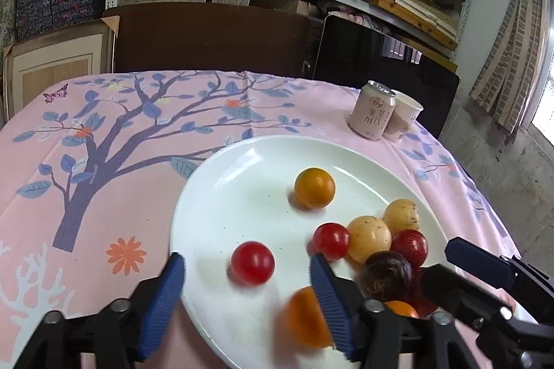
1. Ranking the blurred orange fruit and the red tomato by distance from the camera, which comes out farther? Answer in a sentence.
From the camera's viewpoint, the farther of the blurred orange fruit and the red tomato is the red tomato.
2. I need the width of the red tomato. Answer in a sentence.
The width across the red tomato works out to 29mm.
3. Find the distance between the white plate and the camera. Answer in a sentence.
The white plate has a depth from the camera of 232mm.
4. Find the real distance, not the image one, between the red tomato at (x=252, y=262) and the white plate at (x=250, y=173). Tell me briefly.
Straight-line distance, the red tomato to the white plate: 105mm.
